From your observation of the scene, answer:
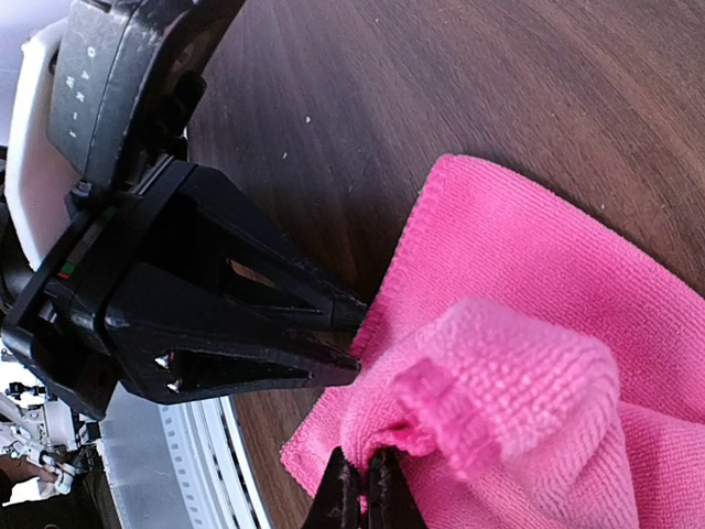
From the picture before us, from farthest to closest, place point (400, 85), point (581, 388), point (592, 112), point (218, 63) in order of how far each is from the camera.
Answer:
point (218, 63) → point (400, 85) → point (592, 112) → point (581, 388)

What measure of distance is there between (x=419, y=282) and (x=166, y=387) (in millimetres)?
95

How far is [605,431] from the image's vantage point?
0.223ft

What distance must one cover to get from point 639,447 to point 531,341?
0.146ft

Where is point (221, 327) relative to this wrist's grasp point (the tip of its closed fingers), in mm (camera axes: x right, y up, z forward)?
(-39, 37, 4)

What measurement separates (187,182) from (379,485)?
10.7cm

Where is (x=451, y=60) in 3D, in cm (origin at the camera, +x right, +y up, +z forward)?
(3.5, 7.7, 12.5)

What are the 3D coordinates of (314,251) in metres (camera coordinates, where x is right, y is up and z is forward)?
(-0.019, 0.005, 0.165)

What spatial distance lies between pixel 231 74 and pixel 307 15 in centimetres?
8.2

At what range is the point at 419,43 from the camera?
0.14 metres

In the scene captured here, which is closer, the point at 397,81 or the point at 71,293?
the point at 71,293

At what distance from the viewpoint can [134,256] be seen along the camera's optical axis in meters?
0.09

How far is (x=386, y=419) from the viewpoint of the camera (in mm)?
83

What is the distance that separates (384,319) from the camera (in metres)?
0.13

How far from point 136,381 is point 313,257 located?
9.1cm

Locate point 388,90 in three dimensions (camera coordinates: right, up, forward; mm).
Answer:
(13, 71, 144)

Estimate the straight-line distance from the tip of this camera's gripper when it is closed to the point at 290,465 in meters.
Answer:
0.08

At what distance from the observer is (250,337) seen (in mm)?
100

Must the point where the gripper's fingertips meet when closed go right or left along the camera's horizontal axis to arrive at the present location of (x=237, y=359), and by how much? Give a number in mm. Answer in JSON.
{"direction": "left", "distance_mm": 45}

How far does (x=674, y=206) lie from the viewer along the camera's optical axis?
0.08 meters

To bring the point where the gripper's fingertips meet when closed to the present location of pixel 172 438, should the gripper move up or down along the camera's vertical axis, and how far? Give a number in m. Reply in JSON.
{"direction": "down", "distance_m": 0.092}

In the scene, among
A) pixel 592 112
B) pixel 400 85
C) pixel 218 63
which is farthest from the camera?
pixel 218 63

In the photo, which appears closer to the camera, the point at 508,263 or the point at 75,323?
the point at 75,323

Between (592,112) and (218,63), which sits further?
(218,63)

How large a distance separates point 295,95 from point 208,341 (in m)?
0.14

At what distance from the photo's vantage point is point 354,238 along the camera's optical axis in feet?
0.49

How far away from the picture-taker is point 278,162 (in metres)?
0.19
